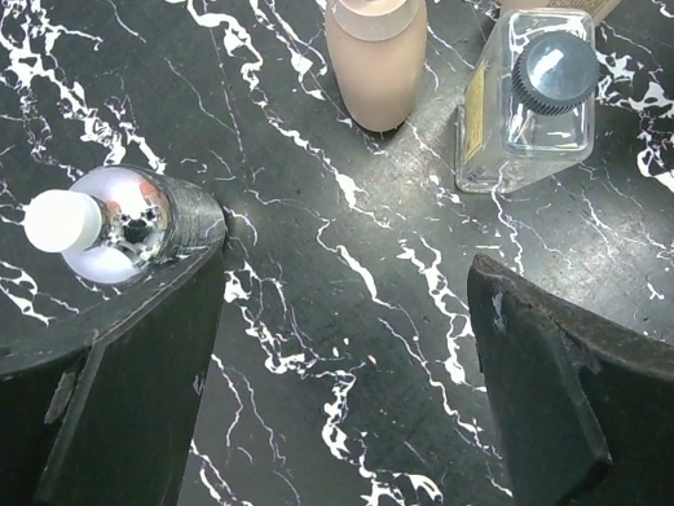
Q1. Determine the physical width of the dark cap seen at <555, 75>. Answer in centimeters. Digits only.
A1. 3.6

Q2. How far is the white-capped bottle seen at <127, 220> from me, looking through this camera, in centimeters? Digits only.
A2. 27.7

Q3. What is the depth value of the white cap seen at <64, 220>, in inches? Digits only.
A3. 9.6

